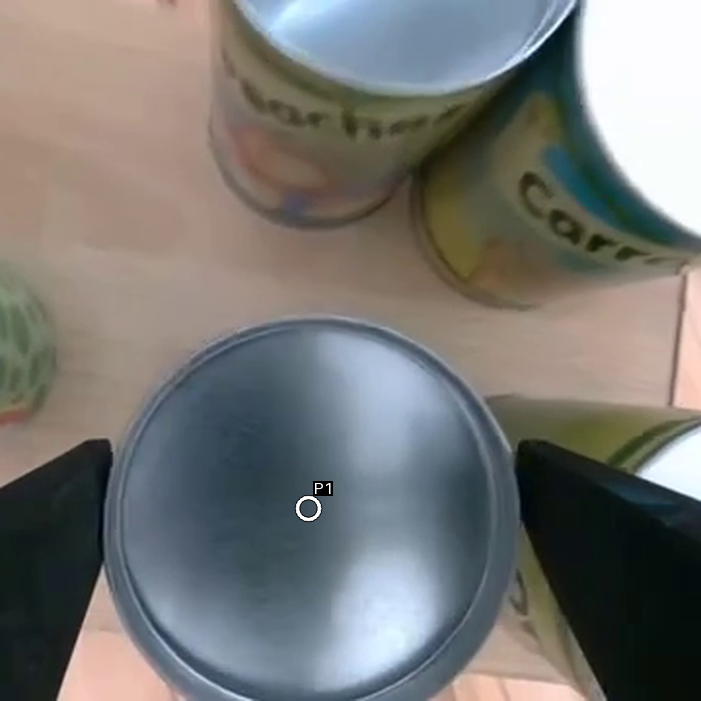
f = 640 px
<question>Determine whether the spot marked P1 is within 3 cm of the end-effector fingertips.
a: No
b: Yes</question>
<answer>b</answer>
